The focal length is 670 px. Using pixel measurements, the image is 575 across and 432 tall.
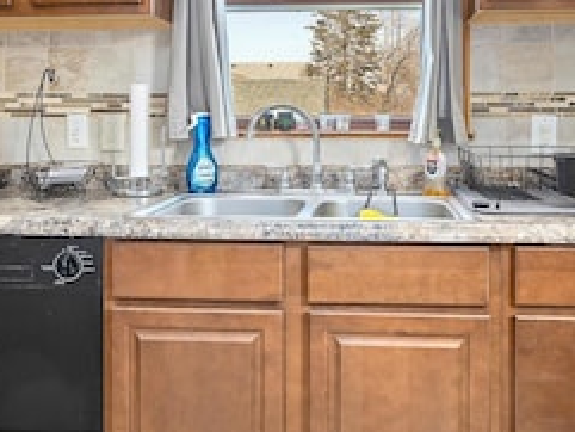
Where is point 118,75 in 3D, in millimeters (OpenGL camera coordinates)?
(-614, 522, -2441)

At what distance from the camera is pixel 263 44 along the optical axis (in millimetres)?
2480

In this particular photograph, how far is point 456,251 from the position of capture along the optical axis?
5.42 feet

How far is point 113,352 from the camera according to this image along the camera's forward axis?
1820mm

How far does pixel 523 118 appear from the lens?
2.25 metres

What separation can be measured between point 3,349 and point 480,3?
162cm

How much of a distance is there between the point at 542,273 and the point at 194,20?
1397 millimetres

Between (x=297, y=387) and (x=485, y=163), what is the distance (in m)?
1.03

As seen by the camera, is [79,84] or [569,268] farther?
[79,84]

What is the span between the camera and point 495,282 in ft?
5.43

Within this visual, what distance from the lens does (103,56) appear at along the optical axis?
7.99 feet

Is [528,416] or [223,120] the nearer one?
[528,416]

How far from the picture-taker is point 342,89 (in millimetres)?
2452

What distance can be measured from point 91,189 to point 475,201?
4.37 feet

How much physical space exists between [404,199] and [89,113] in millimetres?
1175

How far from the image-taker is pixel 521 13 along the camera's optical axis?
1957 millimetres

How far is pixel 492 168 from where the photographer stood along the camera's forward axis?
7.49 feet

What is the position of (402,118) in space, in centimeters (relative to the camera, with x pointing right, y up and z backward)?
(42, 36, -240)

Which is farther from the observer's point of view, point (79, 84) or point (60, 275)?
point (79, 84)

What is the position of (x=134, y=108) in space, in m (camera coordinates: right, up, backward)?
(-0.51, 0.37, -2.26)

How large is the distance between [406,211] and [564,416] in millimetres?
700
